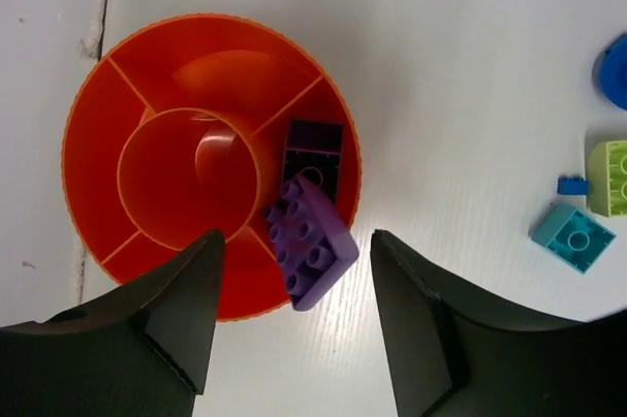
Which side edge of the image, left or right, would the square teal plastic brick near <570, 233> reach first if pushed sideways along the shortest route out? Right.
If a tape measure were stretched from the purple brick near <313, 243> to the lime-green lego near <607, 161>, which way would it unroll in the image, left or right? Right.
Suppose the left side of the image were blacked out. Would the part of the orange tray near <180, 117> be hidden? Yes.
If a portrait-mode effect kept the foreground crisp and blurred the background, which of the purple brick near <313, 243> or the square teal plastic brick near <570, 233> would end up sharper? The purple brick.
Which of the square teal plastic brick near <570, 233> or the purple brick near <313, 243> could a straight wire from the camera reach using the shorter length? The purple brick.
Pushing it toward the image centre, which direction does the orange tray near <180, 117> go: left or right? Right.
